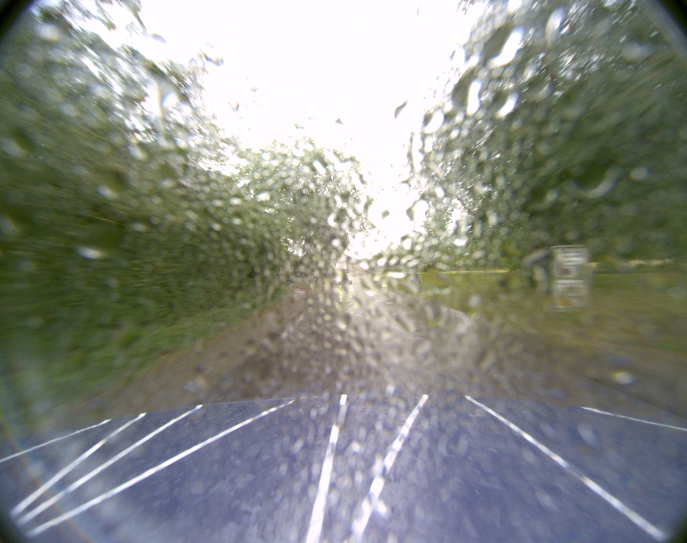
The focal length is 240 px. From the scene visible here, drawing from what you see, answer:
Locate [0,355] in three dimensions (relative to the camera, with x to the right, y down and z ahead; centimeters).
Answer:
(-374, 88, 262)

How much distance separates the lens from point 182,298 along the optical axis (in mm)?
5595

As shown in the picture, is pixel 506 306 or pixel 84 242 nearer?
pixel 84 242

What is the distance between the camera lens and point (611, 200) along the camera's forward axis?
6230 millimetres

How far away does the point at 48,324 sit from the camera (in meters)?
3.04

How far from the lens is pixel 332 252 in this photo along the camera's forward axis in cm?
3806

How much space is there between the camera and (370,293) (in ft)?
61.2

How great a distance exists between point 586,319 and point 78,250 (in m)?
10.5

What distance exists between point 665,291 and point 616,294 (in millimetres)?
2032

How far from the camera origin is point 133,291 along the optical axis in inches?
161

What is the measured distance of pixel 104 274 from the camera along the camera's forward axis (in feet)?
11.9

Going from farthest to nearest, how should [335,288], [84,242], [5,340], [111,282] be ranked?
[335,288] → [111,282] → [84,242] → [5,340]

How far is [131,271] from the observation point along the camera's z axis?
4038 mm

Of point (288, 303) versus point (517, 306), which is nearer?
point (517, 306)

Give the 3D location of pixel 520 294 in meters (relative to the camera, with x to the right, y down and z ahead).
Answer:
(7.20, 0.82, 9.89)

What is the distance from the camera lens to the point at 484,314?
9215 mm

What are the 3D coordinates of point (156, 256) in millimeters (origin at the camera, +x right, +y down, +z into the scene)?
(-3531, -338, 4521)

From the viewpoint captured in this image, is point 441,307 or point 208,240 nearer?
point 208,240

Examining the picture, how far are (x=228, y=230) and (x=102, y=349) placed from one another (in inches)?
137

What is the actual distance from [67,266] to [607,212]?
10.9m

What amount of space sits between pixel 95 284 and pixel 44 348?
0.97 metres

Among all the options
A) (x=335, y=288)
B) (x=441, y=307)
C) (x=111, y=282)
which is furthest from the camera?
(x=335, y=288)

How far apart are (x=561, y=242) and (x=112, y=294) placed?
11733 millimetres
